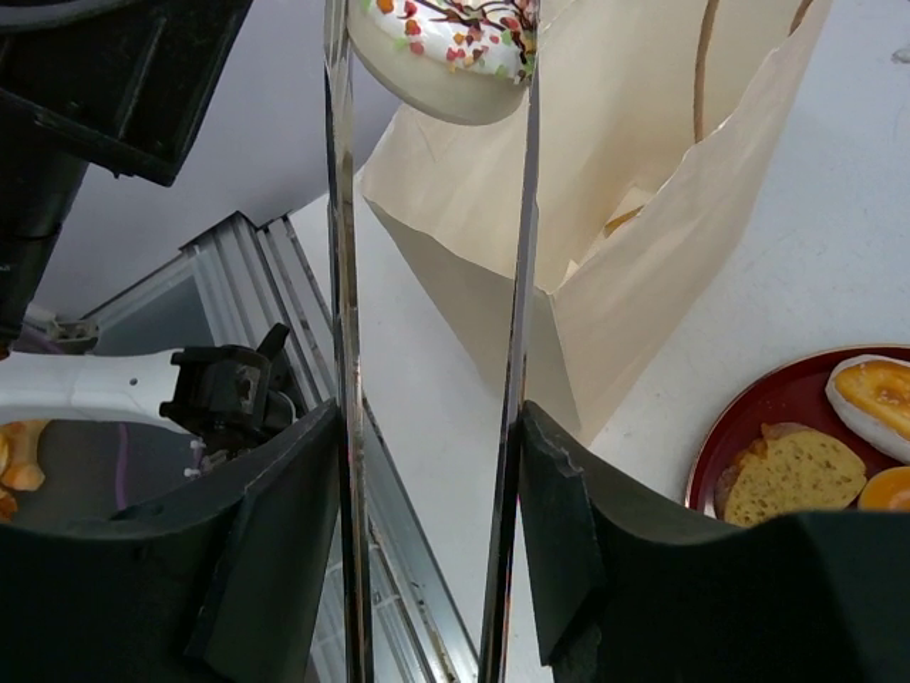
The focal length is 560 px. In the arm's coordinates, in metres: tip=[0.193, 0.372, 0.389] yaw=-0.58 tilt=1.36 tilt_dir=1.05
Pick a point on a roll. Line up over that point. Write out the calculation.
Roll: pixel (882, 399)
Going straight down, the gripper lands at: (572, 558)
Gap right in the image ≈ 0.240 m
Gap up in the image ≈ 0.099 m
Image right, in the arm's axes = (cos(yaw), sin(yaw)) = (cos(-0.58), sin(-0.58)) = (0.836, -0.548)
Image up, in the arm's axes = (-sin(yaw), cos(yaw)) = (0.548, 0.836)
Move = gap right * image right + gap up * image up = 0.240 * (0.836, -0.548) + 0.099 * (0.548, 0.836) = (0.255, -0.049) m
Target = tip + move = (0.193, 0.372) + (0.255, -0.049) = (0.448, 0.323) m
Length of the move = sqrt(0.255^2 + (-0.049)^2) = 0.260 m
Lined up to begin with (within 0.02 m)? 0.260 >= 0.02, so no
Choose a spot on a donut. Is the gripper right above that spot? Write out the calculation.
Donut: pixel (441, 50)
Going straight down, the gripper lands at: (572, 558)
Gap right in the image ≈ 0.012 m, ignoring height (the point only appears left of the landing spot because of the viewpoint)
Gap up in the image ≈ 0.097 m
Image right, in the arm's axes = (cos(yaw), sin(yaw)) = (cos(-0.58), sin(-0.58)) = (0.836, -0.548)
Image up, in the arm's axes = (-sin(yaw), cos(yaw)) = (0.548, 0.836)
Move = gap right * image right + gap up * image up = 0.012 * (0.836, -0.548) + 0.097 * (0.548, 0.836) = (0.063, 0.075) m
Target = tip + move = (0.193, 0.372) + (0.063, 0.075) = (0.256, 0.447) m
Length of the move = sqrt(0.063^2 + 0.075^2) = 0.098 m
Lined up (within 0.02 m)? 0.098 >= 0.02, so no
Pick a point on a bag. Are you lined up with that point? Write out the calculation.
Bag: pixel (626, 242)
Going straight down, the gripper lands at: (572, 558)
Gap right in the image ≈ 0.062 m
Gap up in the image ≈ 0.106 m
Image right, in the arm's axes = (cos(yaw), sin(yaw)) = (cos(-0.58), sin(-0.58)) = (0.836, -0.548)
Image up, in the arm's axes = (-sin(yaw), cos(yaw)) = (0.548, 0.836)
Move = gap right * image right + gap up * image up = 0.062 * (0.836, -0.548) + 0.106 * (0.548, 0.836) = (0.110, 0.055) m
Target = tip + move = (0.193, 0.372) + (0.110, 0.055) = (0.303, 0.427) m
Length of the move = sqrt(0.110^2 + 0.055^2) = 0.123 m
Lined up (within 0.02 m)? 0.123 >= 0.02, so no
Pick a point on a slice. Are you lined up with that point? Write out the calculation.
Slice: pixel (796, 470)
Going straight down, the gripper lands at: (572, 558)
Gap right in the image ≈ 0.176 m
Gap up in the image ≈ 0.054 m
Image right, in the arm's axes = (cos(yaw), sin(yaw)) = (cos(-0.58), sin(-0.58)) = (0.836, -0.548)
Image up, in the arm's axes = (-sin(yaw), cos(yaw)) = (0.548, 0.836)
Move = gap right * image right + gap up * image up = 0.176 * (0.836, -0.548) + 0.054 * (0.548, 0.836) = (0.177, -0.051) m
Target = tip + move = (0.193, 0.372) + (0.177, -0.051) = (0.370, 0.321) m
Length of the move = sqrt(0.177^2 + (-0.051)^2) = 0.184 m
Lined up (within 0.02 m)? 0.184 >= 0.02, so no
